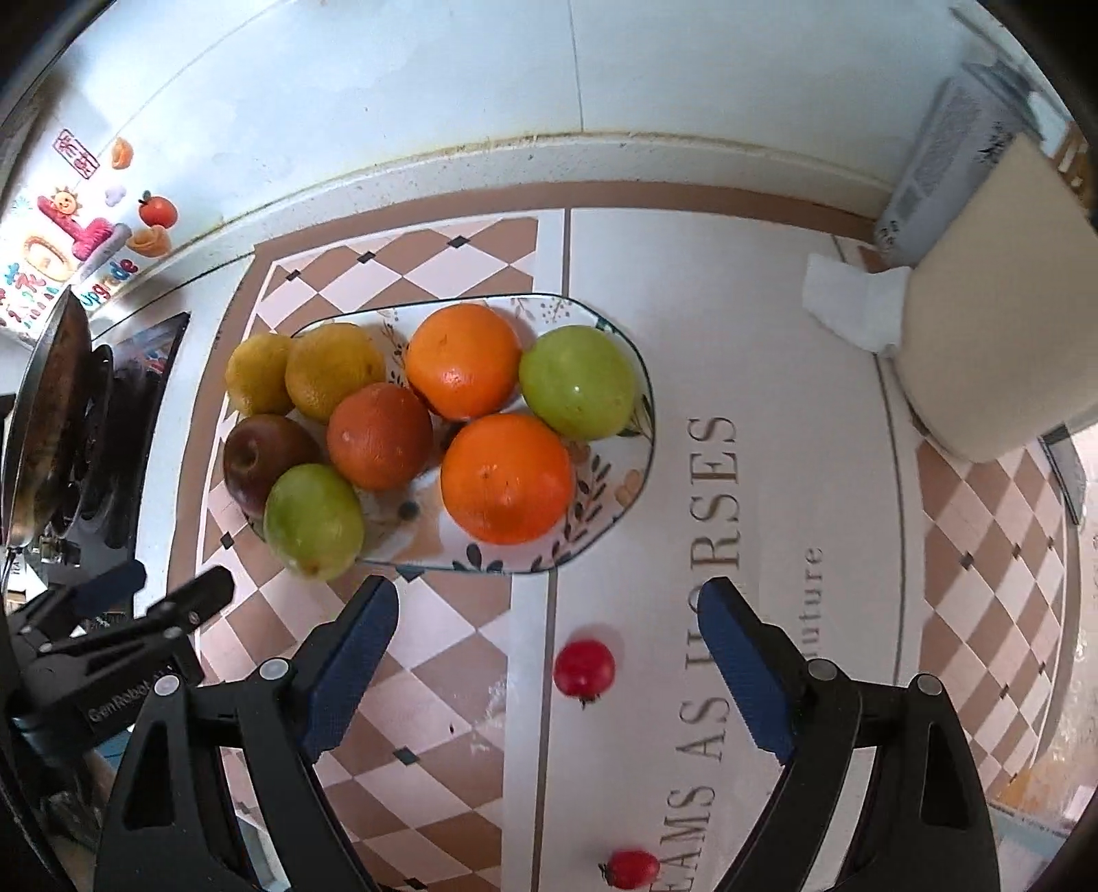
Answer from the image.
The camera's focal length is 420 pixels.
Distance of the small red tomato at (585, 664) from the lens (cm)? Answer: Looks like 18.9 centimeters.
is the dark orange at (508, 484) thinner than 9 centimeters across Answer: Yep
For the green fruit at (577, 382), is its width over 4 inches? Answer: Nope
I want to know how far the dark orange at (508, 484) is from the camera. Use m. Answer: About 0.180 meters from the camera.
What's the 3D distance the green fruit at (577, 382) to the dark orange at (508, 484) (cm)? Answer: roughly 5.5 centimeters
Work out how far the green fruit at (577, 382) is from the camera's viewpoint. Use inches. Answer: Roughly 7.4 inches.
